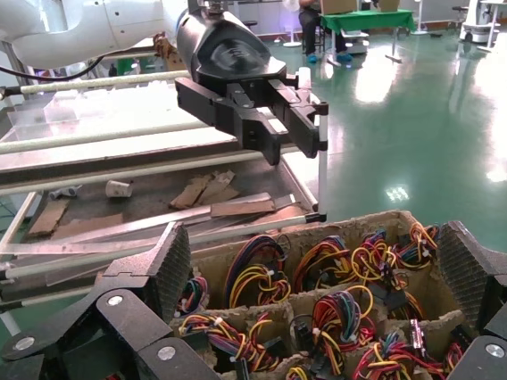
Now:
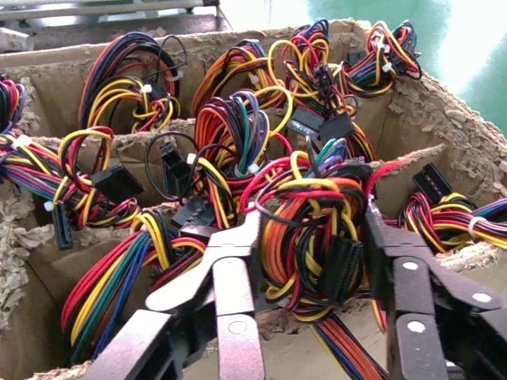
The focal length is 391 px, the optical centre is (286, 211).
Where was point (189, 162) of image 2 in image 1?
[314, 333]
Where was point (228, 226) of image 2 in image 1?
[339, 371]
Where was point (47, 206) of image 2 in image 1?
[231, 359]
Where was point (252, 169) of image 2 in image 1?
[351, 338]
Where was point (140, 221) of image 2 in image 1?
[294, 372]
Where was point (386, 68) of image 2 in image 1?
[425, 254]
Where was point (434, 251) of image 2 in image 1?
out of view
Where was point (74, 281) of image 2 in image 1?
out of view
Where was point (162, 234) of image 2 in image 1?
out of view
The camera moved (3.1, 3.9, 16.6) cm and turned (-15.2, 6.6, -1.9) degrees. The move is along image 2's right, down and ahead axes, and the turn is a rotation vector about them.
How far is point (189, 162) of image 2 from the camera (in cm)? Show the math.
Match in image 1: (314, 333)
Lens distortion: small
With the camera's turn undone = (314, 333) rotated by (15.2, -6.6, 1.9) degrees = (266, 225)
Disparity in x = 266 - 189 = 77 px
Pixels from centre = 266 - 286 = -20 px
Depth = (focal length × move right - pixels from centre × move ahead) / disparity = (391 × 3.1 - (-20) × 16.6) / 77 = (1212.1 - (-332)) / 77 = 1544.1 / 77 = 20.1 cm
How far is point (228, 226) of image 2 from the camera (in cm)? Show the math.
Match in image 1: (339, 371)
Lens distortion: small
With the camera's turn undone = (339, 371) rotated by (15.2, -6.6, 1.9) degrees = (288, 259)
Disparity in x = 288 - 228 = 60 px
Pixels from centre = 288 - 286 = 2 px
Depth = (focal length × move right - pixels from centre × move ahead) / disparity = (391 × 3.1 - 2 × 16.6) / 60 = (1212.1 - 33.2) / 60 = 1178.9 / 60 = 19.6 cm
